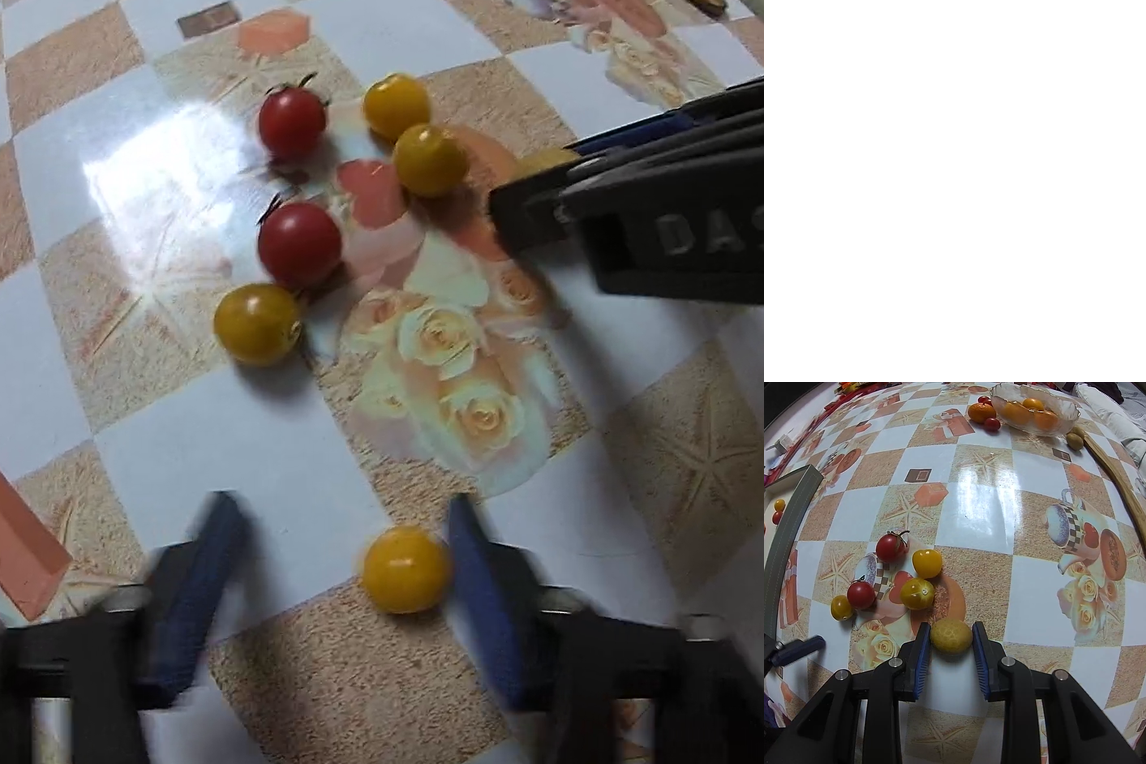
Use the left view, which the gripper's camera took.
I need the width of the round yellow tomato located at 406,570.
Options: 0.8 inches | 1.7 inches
0.8 inches

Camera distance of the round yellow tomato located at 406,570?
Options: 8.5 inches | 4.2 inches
4.2 inches

